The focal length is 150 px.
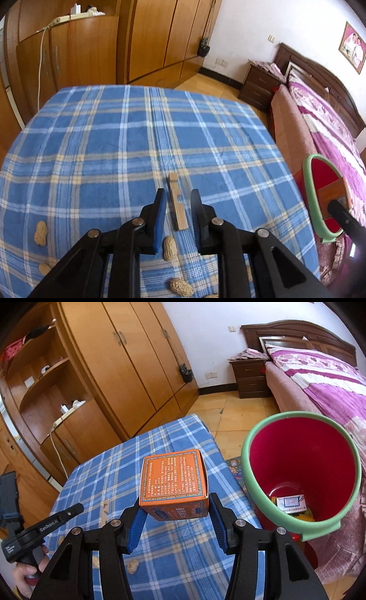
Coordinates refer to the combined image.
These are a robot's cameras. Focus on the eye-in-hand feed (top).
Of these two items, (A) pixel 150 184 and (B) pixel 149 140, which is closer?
(A) pixel 150 184

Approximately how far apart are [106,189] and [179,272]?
5.19 inches

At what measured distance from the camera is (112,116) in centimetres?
25.6

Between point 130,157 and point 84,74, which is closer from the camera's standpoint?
point 130,157

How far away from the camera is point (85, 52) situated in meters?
0.467

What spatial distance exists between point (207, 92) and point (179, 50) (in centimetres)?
68.8

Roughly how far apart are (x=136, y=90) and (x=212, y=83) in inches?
72.47

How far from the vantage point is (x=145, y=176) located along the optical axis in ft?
0.634

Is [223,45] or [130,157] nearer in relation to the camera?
[130,157]

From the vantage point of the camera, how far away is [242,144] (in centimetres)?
28.4

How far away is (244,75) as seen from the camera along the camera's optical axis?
182.0cm

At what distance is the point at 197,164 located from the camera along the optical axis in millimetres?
227

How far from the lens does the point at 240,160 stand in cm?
25.5

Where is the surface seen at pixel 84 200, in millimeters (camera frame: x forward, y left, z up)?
(147, 122, -63)

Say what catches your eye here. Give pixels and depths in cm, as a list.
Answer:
- blue checked cloth [97,144]: 20.6 cm
- notched wooden stick [177,204]: 17.3 cm

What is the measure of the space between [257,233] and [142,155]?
7.23 inches

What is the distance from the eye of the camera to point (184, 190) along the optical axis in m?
0.192

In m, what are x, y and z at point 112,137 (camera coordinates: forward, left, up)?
(0.222, 0.114, 0.019)
